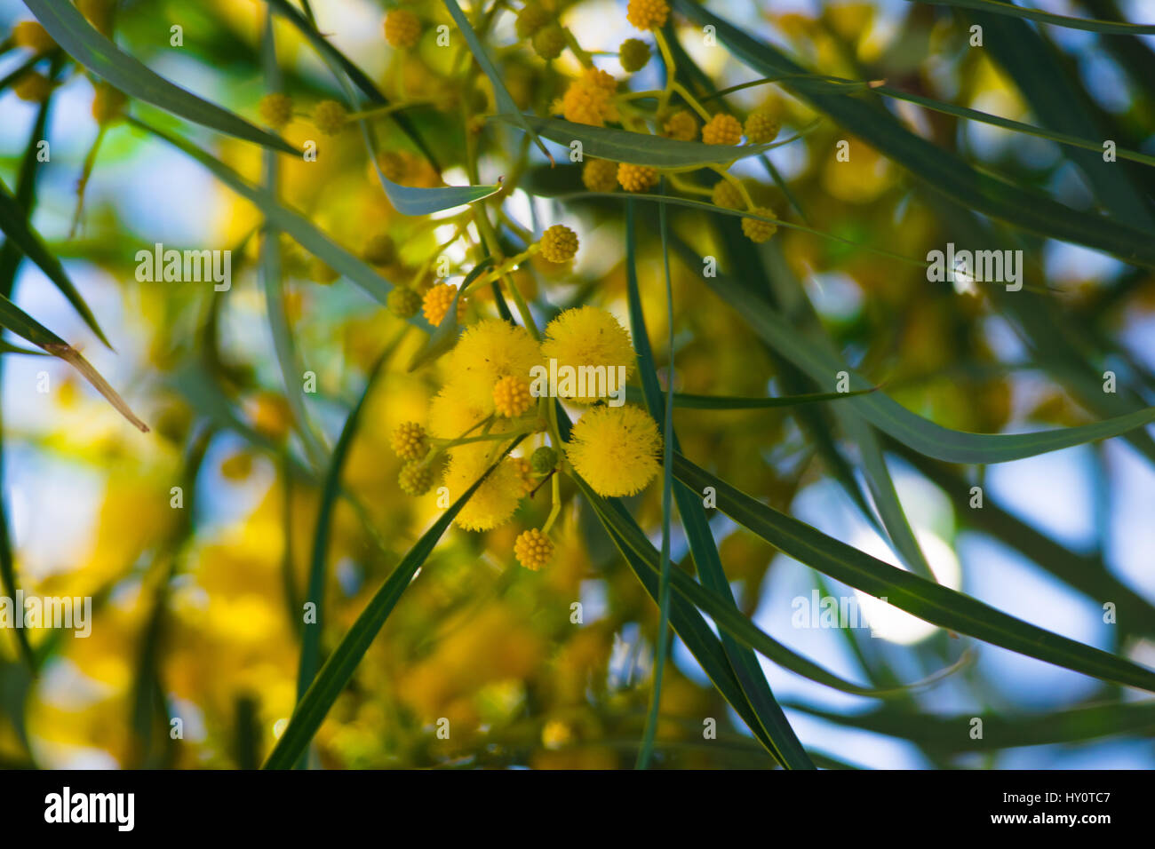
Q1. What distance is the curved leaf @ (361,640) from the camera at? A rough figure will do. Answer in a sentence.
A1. Relative to the camera, the curved leaf @ (361,640) sits at a depth of 10 centimeters.

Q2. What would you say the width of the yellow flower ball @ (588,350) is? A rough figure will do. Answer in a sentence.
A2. Measured across, the yellow flower ball @ (588,350) comes to 1 centimeter.

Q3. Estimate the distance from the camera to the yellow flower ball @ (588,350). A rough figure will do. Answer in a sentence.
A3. The z-distance from the camera to the yellow flower ball @ (588,350) is 10 centimeters.

